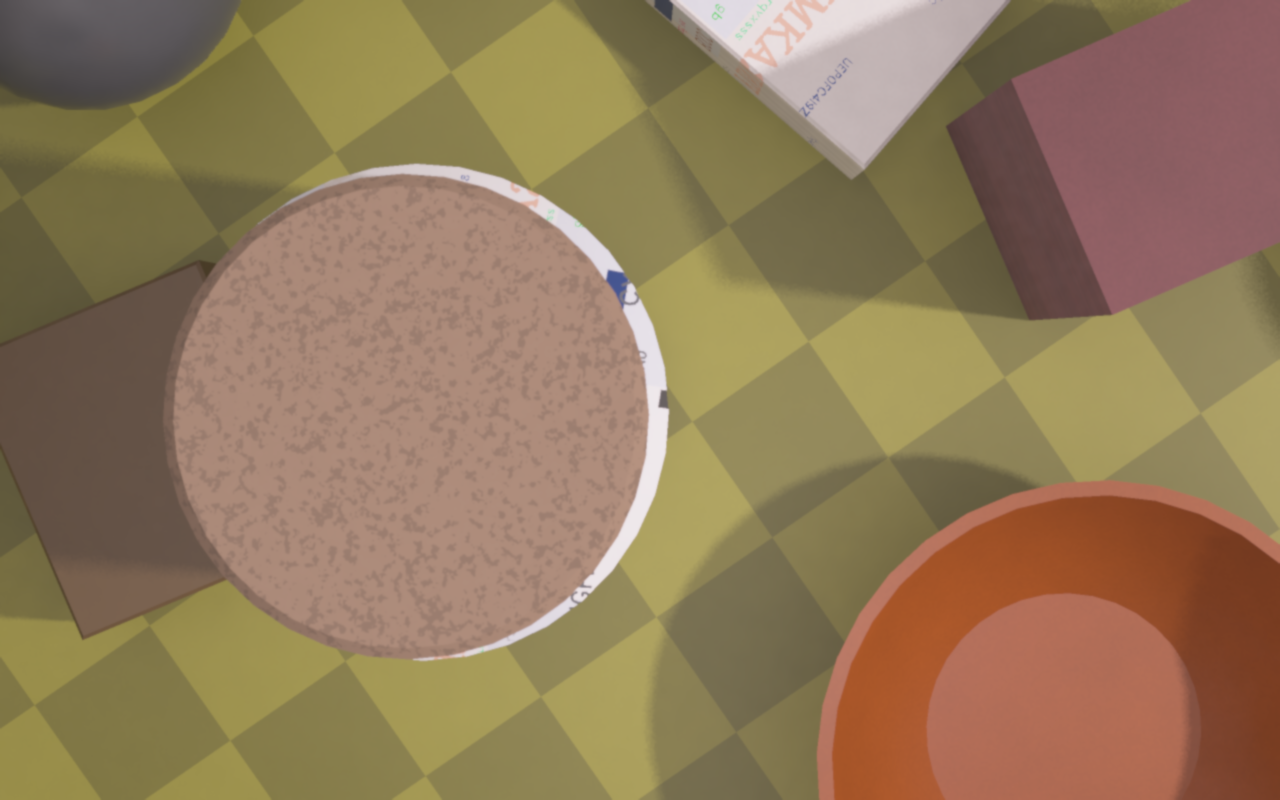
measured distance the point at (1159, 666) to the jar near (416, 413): 20.2 centimetres
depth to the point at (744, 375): 41.0 centimetres
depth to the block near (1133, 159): 33.7 centimetres
